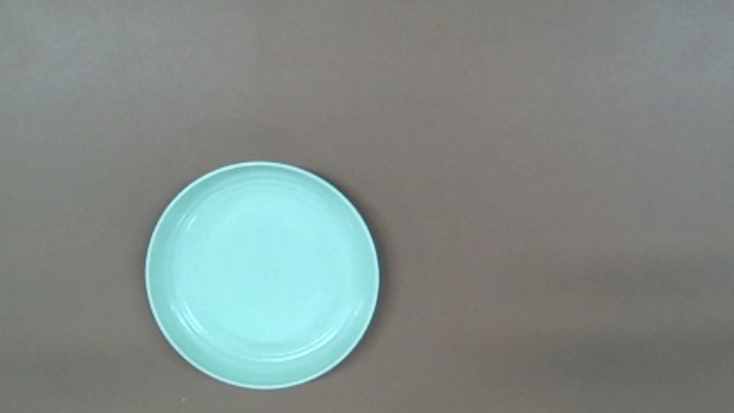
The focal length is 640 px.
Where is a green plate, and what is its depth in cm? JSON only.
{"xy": [262, 274], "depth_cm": 56.6}
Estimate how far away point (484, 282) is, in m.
0.574
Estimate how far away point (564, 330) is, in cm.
58.1
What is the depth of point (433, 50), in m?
0.543
